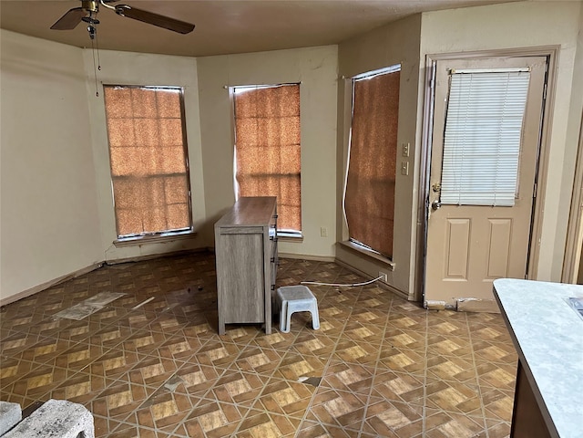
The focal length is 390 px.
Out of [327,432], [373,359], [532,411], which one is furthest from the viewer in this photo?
[373,359]

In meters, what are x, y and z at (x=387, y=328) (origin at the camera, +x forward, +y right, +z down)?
(3.08, 0.77, 0.87)

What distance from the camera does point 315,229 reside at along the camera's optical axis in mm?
4816

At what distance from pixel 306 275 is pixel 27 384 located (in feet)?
8.74

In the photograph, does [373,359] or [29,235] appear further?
[29,235]

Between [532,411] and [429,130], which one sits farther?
[429,130]

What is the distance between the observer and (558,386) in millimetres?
920

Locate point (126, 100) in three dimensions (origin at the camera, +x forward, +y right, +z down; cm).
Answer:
(465, -198, -142)

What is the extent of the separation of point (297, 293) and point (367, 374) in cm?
89

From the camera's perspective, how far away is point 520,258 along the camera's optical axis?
3266 mm

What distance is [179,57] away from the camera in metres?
4.78

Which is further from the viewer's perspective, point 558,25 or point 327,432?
point 558,25

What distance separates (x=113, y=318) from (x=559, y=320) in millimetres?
3223

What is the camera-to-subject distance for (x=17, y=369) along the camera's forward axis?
261 centimetres

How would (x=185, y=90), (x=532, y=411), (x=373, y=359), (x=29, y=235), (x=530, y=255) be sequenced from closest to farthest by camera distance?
(x=532, y=411)
(x=373, y=359)
(x=530, y=255)
(x=29, y=235)
(x=185, y=90)

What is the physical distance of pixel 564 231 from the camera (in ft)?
10.4

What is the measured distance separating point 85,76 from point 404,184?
3.72 meters

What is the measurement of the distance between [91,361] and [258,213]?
163cm

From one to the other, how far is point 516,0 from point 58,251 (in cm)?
480

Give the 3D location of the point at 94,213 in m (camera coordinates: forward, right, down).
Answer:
(4.61, -2.35, -0.07)

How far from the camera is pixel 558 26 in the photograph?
2.91m

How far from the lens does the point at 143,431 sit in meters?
2.03

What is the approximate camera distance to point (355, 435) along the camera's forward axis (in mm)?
1967
